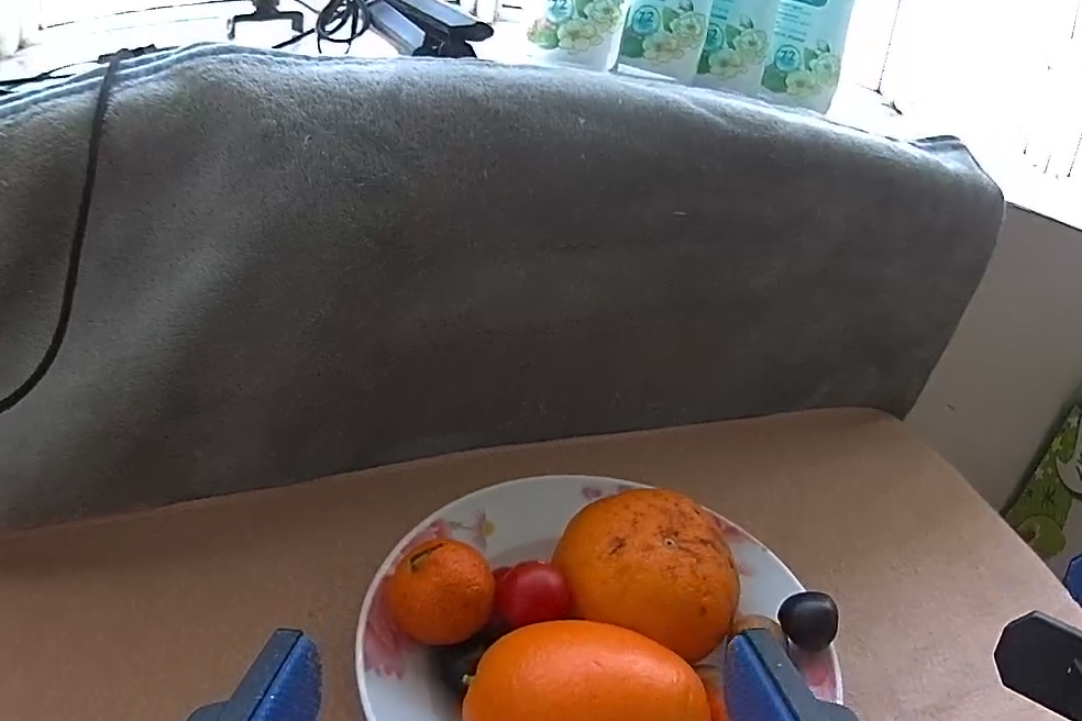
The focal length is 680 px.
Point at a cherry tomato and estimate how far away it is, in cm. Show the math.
Position in the image: (533, 594)
Edges: (494, 601), (567, 585)
Apparent size = sqrt((567 - 494)^2 + (601 - 585)^2) = 75 px
Actual size ≈ 2.5 cm
Distance = focal length * actual size / apparent size = 680 * 2.5 / 75 = 22.7 cm
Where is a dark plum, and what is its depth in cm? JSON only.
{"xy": [808, 618], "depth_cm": 23.0}
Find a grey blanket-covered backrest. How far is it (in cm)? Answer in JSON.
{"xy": [339, 258], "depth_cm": 22.4}
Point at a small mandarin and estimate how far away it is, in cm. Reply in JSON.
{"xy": [440, 594], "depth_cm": 21.6}
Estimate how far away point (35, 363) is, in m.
0.204
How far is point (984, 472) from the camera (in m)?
0.590
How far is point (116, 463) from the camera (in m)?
0.236
